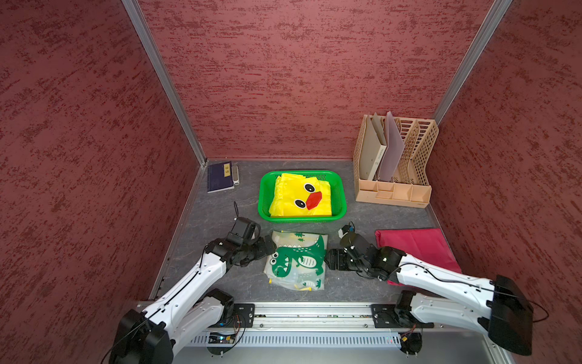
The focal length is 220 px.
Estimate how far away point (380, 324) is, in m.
0.738
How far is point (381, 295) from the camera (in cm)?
80.3
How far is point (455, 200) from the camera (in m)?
0.938
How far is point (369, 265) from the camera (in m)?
0.599
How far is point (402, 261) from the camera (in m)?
0.554
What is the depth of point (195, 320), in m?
0.541
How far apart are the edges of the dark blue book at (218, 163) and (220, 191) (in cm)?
17.7
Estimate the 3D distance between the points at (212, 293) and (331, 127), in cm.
86.3
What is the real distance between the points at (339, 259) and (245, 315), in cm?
37.6
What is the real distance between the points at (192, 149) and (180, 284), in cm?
85.0
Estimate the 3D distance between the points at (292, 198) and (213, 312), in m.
0.541
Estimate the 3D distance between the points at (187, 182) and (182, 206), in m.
0.122
